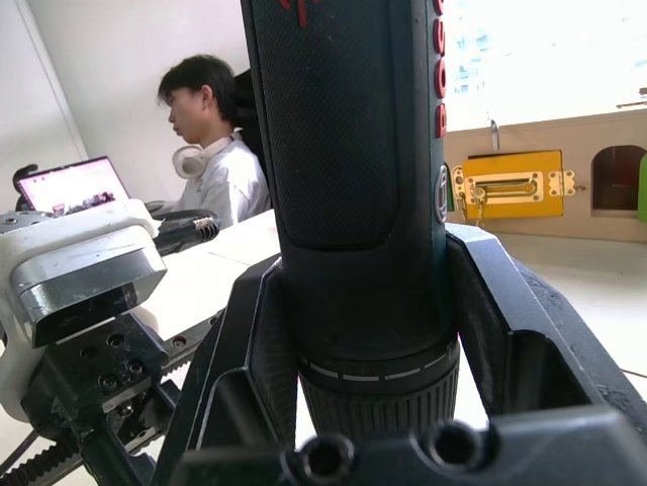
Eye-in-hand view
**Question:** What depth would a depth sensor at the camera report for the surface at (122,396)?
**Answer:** 14.2 centimeters.

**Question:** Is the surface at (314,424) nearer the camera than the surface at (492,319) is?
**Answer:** No.

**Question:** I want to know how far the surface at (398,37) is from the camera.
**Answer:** 6.1 centimeters.

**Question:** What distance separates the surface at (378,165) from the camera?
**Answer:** 6.6 centimeters.

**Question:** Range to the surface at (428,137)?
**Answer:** 6.8 centimeters.

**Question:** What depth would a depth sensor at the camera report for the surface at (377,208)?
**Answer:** 6.8 centimeters.

